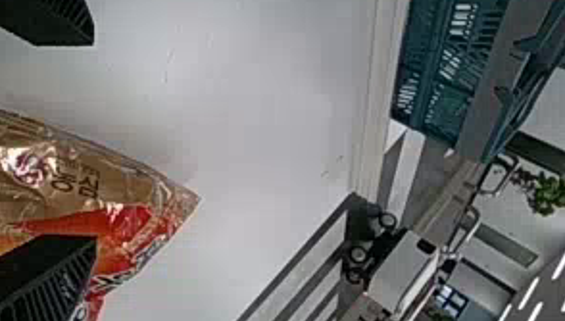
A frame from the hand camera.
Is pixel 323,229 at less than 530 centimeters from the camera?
Yes

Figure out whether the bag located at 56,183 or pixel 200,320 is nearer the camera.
The bag located at 56,183

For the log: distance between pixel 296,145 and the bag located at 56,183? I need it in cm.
30.9 centimeters

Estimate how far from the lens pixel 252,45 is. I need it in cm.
32.5 centimeters

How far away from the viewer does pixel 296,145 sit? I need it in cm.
48.0 centimeters

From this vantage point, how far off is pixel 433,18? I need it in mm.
427 millimeters

